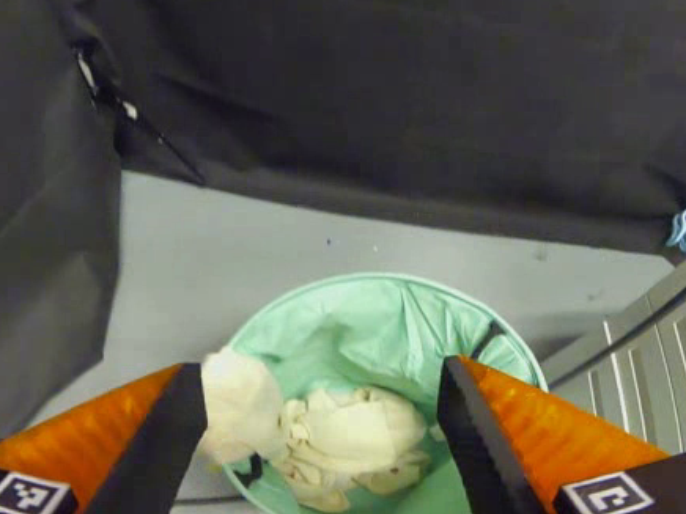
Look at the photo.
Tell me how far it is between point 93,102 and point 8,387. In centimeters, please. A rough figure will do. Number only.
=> 71
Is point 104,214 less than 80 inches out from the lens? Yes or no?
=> Yes
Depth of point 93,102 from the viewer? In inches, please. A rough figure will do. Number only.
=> 36
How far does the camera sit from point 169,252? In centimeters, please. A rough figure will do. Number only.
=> 119
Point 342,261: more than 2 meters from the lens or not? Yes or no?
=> No
